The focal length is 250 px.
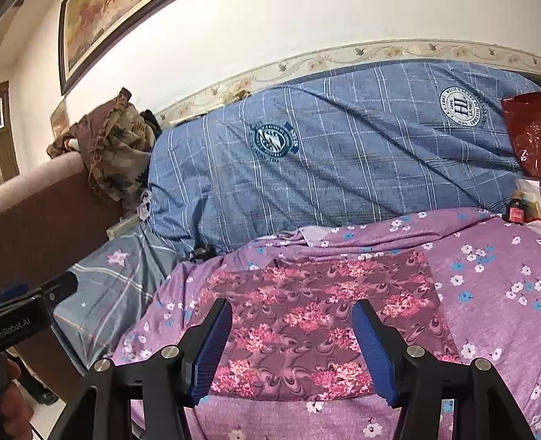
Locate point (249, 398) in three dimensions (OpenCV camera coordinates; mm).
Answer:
(-33, 236, 267)

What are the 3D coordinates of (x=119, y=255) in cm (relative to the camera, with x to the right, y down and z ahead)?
(-47.3, 10.2, 66.2)

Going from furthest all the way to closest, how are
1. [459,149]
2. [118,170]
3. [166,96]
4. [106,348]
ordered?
[166,96]
[118,170]
[459,149]
[106,348]

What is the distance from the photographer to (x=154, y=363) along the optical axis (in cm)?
6.8

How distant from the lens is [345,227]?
1.908ft

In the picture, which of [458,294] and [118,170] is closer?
[458,294]

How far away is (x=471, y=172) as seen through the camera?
47.6 cm

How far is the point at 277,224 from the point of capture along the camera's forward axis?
67.4 cm

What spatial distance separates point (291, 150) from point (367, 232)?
29.3 centimetres

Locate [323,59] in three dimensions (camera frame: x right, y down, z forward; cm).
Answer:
(18.3, -60.5, 77.4)

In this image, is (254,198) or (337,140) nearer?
(337,140)

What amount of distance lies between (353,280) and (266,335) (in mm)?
181

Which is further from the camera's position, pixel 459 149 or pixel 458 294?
pixel 459 149

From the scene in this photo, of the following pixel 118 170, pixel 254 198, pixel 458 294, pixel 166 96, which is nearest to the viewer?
pixel 458 294

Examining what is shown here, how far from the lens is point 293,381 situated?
0.870 feet

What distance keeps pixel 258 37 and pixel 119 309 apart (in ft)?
3.425

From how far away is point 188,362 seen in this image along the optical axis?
0.229ft

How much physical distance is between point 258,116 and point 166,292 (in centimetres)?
54.3

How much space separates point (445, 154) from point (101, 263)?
3.276 feet

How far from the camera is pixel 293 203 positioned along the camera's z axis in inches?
25.70

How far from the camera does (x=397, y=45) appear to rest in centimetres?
67.0

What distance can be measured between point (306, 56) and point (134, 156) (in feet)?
2.452

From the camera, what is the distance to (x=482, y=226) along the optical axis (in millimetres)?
430
